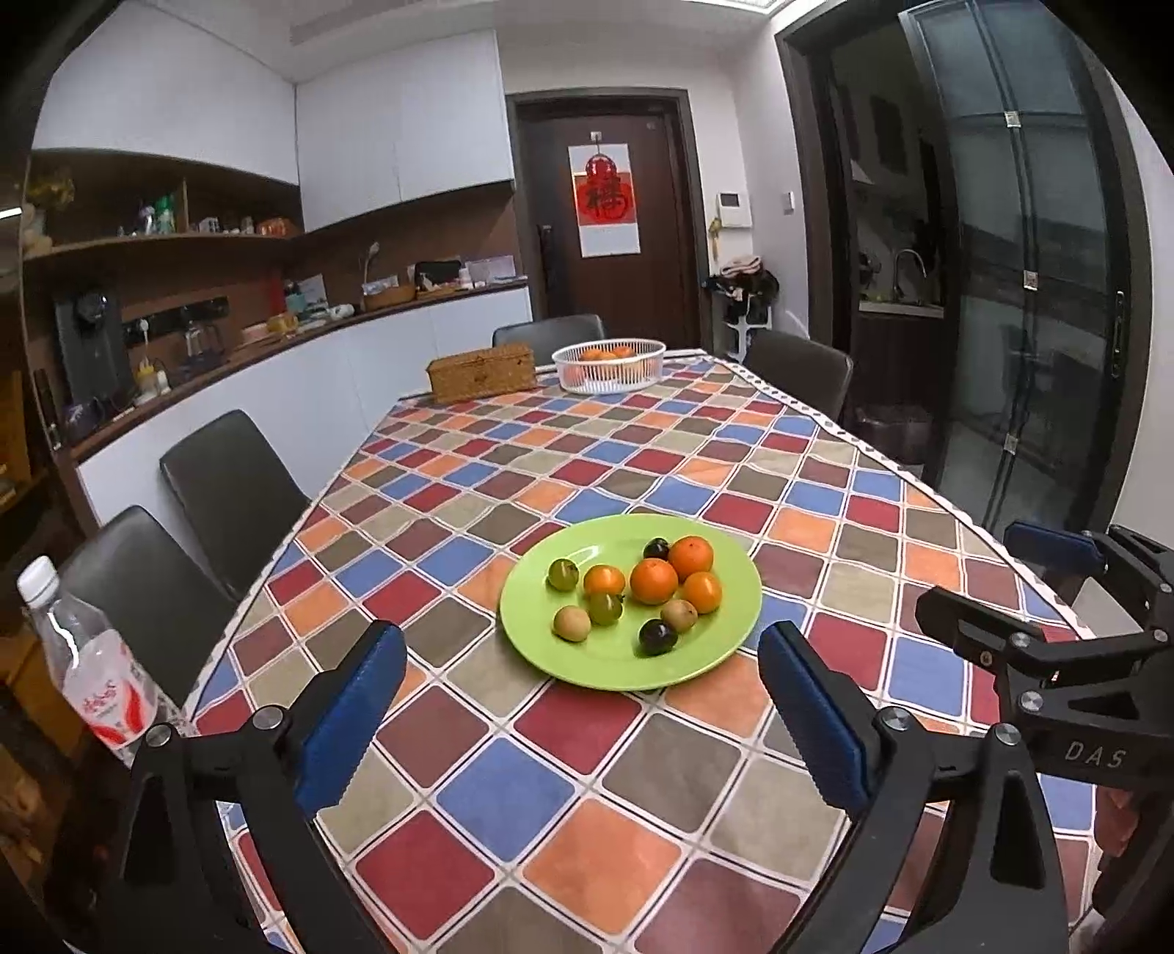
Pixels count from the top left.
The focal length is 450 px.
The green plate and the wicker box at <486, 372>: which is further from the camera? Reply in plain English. The wicker box is the more distant one.
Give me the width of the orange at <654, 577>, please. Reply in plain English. Around 3.9 cm across.
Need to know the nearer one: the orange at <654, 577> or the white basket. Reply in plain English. The orange, it seems.
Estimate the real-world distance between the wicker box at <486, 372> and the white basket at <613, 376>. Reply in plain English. Estimated: 29.4 cm.
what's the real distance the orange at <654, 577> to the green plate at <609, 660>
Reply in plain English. 7.9 cm
